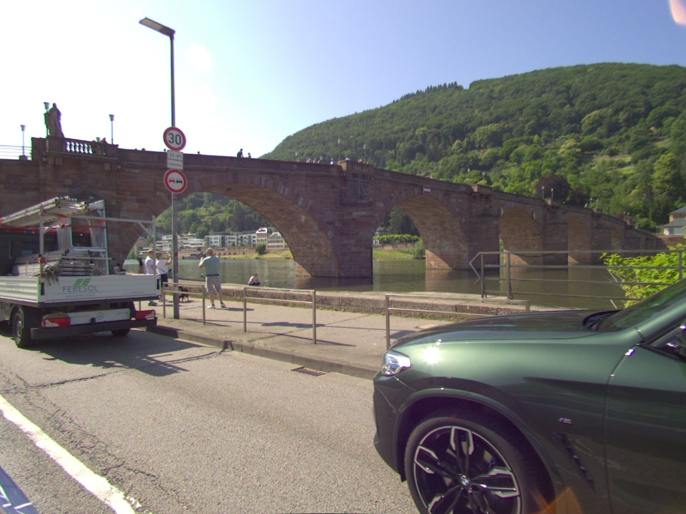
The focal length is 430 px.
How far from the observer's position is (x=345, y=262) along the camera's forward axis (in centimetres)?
4736

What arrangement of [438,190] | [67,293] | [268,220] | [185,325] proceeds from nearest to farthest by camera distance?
[67,293] < [185,325] < [268,220] < [438,190]

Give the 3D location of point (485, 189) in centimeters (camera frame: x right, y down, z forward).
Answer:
(2211, -1021, 6712)

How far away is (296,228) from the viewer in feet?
158

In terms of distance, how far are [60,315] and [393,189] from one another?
48592 millimetres

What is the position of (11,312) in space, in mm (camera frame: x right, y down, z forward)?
(-7234, 1170, 9074)

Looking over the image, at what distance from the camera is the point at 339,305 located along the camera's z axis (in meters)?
11.0

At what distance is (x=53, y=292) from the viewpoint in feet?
21.8

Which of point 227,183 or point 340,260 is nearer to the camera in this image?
point 227,183

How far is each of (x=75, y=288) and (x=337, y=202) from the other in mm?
41074

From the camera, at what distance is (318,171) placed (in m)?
45.4

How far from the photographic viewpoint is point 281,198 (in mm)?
42737

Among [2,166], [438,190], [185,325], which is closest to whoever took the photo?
[185,325]

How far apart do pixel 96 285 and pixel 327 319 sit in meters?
4.70

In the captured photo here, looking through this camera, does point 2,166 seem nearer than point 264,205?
Yes

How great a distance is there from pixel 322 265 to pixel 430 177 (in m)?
22.3

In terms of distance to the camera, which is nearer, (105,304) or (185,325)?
(105,304)

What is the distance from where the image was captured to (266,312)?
11.3 metres

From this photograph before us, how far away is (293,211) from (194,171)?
12.1m

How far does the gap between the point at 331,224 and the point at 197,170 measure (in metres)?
15.9

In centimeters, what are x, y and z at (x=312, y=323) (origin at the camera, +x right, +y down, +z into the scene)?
(-67, 139, 925)

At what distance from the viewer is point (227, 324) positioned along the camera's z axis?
9.67 m

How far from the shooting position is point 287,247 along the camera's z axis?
52139 millimetres
